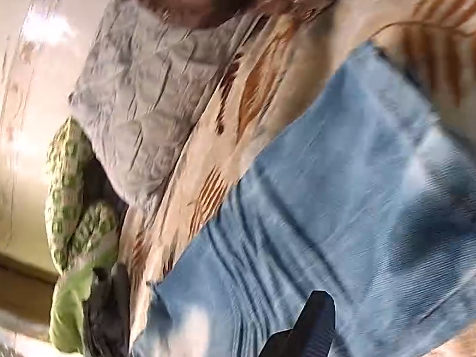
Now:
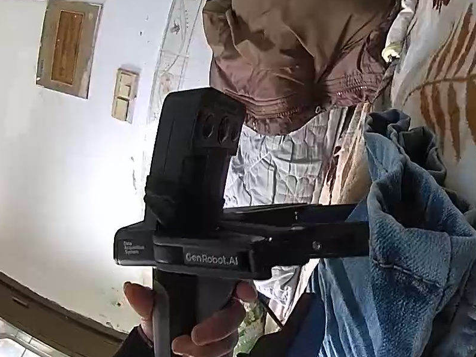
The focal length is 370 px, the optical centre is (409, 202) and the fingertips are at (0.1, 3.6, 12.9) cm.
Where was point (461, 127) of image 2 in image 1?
[462, 76]
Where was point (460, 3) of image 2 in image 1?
out of view
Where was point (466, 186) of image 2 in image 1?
[471, 131]
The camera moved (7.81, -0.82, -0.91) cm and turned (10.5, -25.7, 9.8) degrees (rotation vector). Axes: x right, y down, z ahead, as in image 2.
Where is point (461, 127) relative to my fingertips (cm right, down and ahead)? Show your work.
Match in image 1: (462, 76)
Lens distortion: small
With the camera's turn undone = (462, 76) rotated by (-10.5, 25.7, -9.8) degrees = (627, 111)
Shift in x = 627 - 461 = 166 px
Pixels from centre = 627 - 409 = 218 px
Depth = (focal length · move right - pixels from centre · move ahead) / shift = (370 · 7.81 - 218 · (-0.91)) / 166 = (2889.7 - (-198.38)) / 166 = 3088.08 / 166 = 18.6 cm
Right of the camera ≈ 2.7 cm
Down from the camera ≈ -3.9 cm
From the fingertips = (right, down, depth) - fingertips = (2.7, -3.9, 18.6) - (0.1, 3.6, 12.9) = (2.6, -7.5, 5.7) cm
Would the fingertips close on that exact spot? no
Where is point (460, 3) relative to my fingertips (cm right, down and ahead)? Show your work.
Match in image 1: out of view, so can't triangulate
Depth ≈ 23.6 cm
Right of the camera ≈ 3.6 cm
Down from the camera ≈ -14.2 cm
From the fingertips = (right, down, depth) - fingertips = (3.6, -14.2, 23.6) - (0.1, 3.6, 12.9) = (3.5, -17.8, 10.7) cm
Would the fingertips close on that exact spot? no
